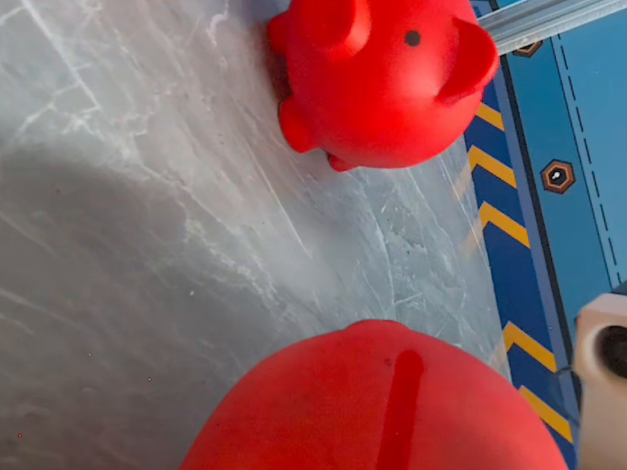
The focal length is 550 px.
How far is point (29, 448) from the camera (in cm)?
13.3
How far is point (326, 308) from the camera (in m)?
0.29
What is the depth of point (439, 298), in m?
0.48
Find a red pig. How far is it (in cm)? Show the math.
Position in the image: (380, 39)
Edges: (289, 70), (483, 31)
Size in the image = sqrt((483 - 289)**2 + (70 - 31)**2) = 198 px
True size ~ 9.0 cm
Depth = focal length * true size / size in the image = 550 * 9.0 / 198 = 25.0 cm
